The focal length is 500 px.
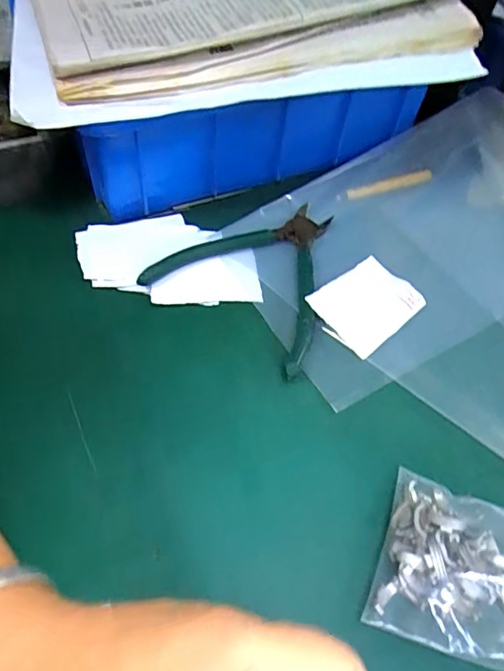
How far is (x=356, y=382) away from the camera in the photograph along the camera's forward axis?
307 mm

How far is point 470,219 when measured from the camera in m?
0.384

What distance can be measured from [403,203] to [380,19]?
0.419ft

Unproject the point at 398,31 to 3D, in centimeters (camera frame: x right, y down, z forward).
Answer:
(9.6, -20.1, 33.2)

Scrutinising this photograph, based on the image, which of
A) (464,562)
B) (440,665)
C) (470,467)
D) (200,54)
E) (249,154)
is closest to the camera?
(440,665)

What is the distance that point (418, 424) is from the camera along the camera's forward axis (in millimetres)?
293

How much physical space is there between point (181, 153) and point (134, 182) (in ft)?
0.149

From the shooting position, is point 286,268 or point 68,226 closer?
point 286,268

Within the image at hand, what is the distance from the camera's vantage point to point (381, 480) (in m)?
0.269

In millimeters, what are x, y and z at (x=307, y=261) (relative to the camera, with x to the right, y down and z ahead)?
(38, -51, 347)

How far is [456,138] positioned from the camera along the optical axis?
423 millimetres

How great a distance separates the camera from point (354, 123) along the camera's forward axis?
1.261 feet

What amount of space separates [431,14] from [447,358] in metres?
0.227

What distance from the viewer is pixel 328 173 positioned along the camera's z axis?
0.404 m

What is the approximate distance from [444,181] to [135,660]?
0.394 meters

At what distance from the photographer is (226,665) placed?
0.129 meters

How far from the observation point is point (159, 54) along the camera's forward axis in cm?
30.2

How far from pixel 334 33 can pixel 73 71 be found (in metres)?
0.168

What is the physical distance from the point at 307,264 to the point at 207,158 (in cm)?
10.4

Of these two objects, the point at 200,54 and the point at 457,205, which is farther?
the point at 457,205

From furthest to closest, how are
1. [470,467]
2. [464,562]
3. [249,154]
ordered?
1. [249,154]
2. [470,467]
3. [464,562]

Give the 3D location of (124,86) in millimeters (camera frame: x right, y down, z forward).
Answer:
(-76, -149, 302)

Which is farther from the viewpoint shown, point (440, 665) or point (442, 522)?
point (442, 522)
